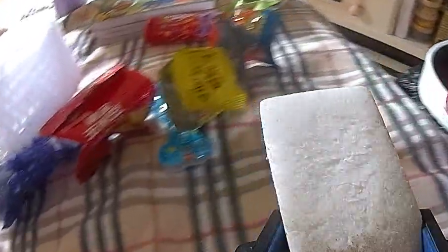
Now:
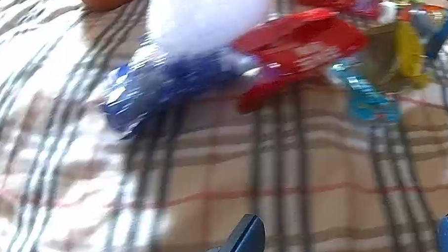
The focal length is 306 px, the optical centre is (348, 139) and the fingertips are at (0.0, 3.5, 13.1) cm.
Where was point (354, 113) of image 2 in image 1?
[162, 161]
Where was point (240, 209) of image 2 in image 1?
out of view
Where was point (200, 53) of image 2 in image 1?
[25, 145]
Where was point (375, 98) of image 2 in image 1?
[187, 137]
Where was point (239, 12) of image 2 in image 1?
[41, 100]
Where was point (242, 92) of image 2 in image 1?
[76, 164]
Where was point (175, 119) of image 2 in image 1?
[39, 200]
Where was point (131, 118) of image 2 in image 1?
[0, 211]
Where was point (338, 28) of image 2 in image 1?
[130, 80]
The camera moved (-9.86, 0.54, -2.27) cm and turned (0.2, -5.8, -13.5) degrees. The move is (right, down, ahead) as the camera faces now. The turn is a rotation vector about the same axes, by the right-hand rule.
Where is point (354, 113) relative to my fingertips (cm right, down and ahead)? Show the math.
Same point in image 1: (162, 161)
Lens distortion: too large to triangulate
Estimated depth ≈ 19.3 cm
Right of the camera = (x − centre x) × depth ÷ focal length = (354 − 348) × 19.3 ÷ 306 = 0.4 cm
Down from the camera = (y − centre y) × depth ÷ focal length = (113 − 139) × 19.3 ÷ 306 = -1.6 cm
From the fingertips = (right, down, depth) − fingertips = (0.4, -1.6, 19.3) − (0.0, 3.5, 13.1) = (0.4, -5.1, 6.2) cm
Would the fingertips close on that exact spot? no
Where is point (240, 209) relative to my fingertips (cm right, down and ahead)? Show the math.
Same point in image 1: out of view, so can't triangulate
Estimated depth ≈ 14.3 cm
Right of the camera ≈ -5.4 cm
Down from the camera ≈ 3.5 cm
From the fingertips = (right, down, depth) − fingertips = (-5.4, 3.5, 14.3) − (0.0, 3.5, 13.1) = (-5.4, 0.0, 1.2) cm
Would the fingertips close on that exact spot? no
